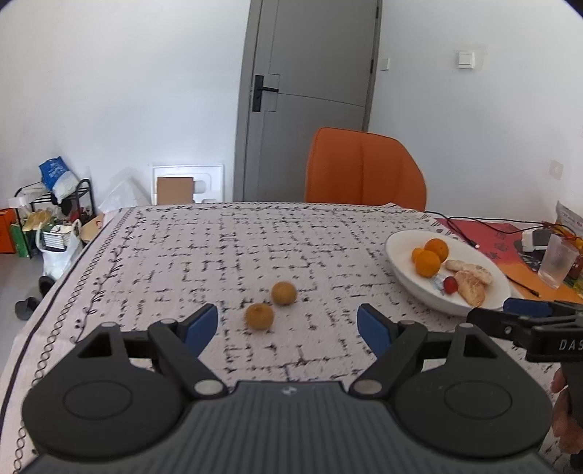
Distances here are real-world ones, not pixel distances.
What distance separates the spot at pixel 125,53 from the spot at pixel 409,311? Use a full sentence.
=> Between the spot at pixel 125,53 and the spot at pixel 409,311, the distance is 189.7cm.
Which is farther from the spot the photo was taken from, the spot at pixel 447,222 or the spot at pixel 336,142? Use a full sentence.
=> In this photo, of the spot at pixel 447,222 and the spot at pixel 336,142, the more distant one is the spot at pixel 336,142.
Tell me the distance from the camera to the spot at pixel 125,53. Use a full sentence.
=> In this image, the depth of the spot at pixel 125,53 is roughly 112.8cm.
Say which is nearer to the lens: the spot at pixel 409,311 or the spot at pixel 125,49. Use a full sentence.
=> Of the spot at pixel 409,311 and the spot at pixel 125,49, the lower depth value goes to the spot at pixel 409,311.
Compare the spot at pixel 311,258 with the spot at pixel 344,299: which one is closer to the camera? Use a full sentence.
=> Between the spot at pixel 311,258 and the spot at pixel 344,299, the one more in the foreground is the spot at pixel 344,299.
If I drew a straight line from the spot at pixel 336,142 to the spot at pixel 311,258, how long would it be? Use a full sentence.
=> Between the spot at pixel 336,142 and the spot at pixel 311,258, the distance is 56.6cm.
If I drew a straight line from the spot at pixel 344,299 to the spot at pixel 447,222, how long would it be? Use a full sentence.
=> A straight line from the spot at pixel 344,299 to the spot at pixel 447,222 would be 45.6cm long.
